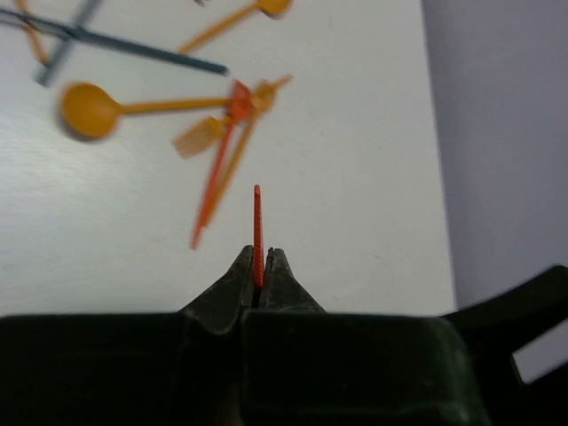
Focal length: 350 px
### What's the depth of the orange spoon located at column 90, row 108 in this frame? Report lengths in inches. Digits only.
10.2

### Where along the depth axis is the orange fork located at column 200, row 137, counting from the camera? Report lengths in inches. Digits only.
12.6

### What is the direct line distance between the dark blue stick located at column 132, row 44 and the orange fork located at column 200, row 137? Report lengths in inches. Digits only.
3.6

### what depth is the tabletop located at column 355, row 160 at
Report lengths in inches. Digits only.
18.6

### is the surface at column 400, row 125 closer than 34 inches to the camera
Yep

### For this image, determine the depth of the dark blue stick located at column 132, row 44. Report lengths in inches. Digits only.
11.3

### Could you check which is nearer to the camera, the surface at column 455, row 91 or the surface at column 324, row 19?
surface at column 324, row 19

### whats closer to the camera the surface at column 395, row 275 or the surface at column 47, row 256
surface at column 47, row 256

